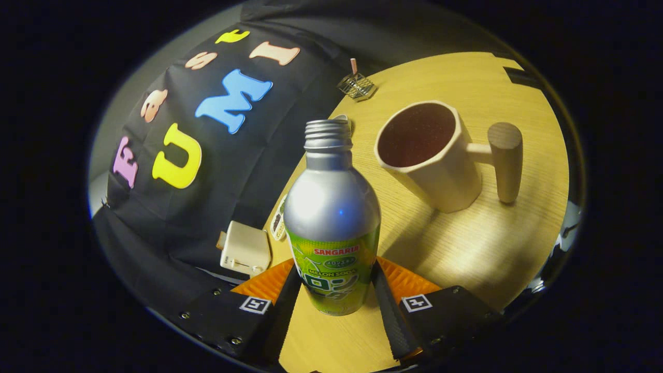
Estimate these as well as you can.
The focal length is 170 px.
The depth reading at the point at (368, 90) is 419 mm.
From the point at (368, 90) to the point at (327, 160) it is 481 mm.
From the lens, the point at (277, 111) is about 620 mm away.
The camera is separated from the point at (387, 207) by 223 mm.
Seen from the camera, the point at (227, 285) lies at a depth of 635 mm.
